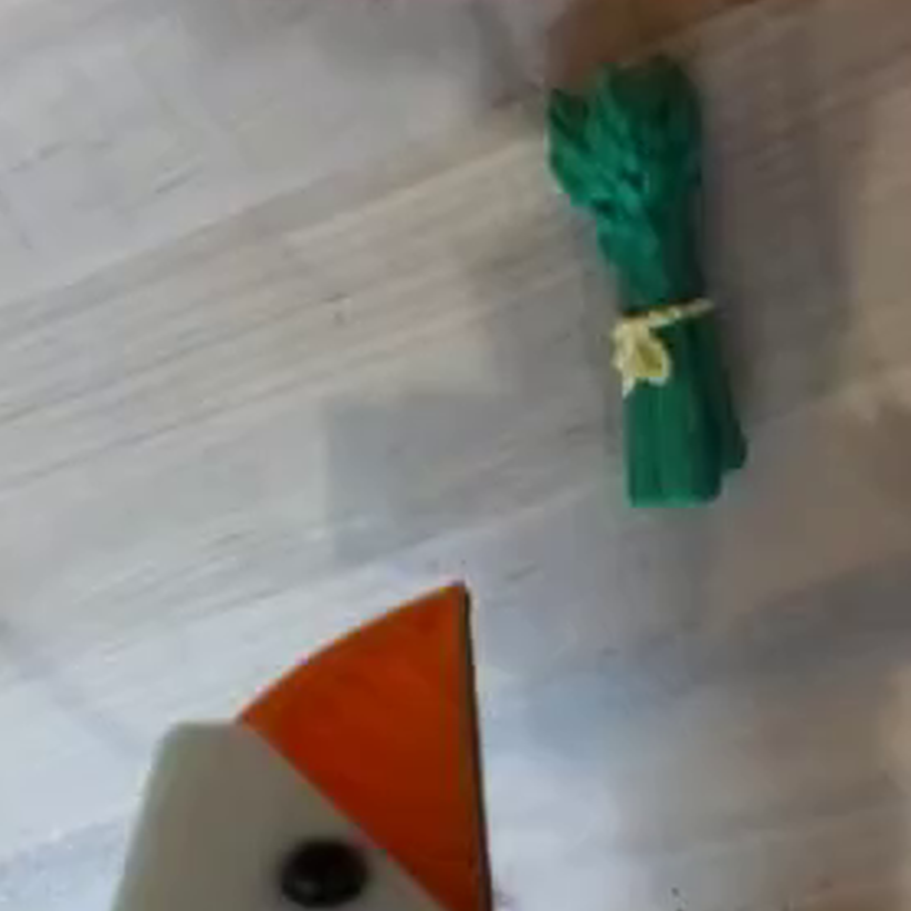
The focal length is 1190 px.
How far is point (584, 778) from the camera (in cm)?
33.4
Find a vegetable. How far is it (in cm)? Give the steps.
Location: (653, 286)
Opposite edges: (616, 66), (673, 505)
Apparent size = √((673 − 616)² + (505 − 66)²) = 443 px
Real size ≈ 9.7 cm
Distance = focal length × real size ÷ apparent size = 1190 × 9.7 ÷ 443 = 26.1 cm
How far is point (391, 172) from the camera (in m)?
0.282
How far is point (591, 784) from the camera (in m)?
0.335
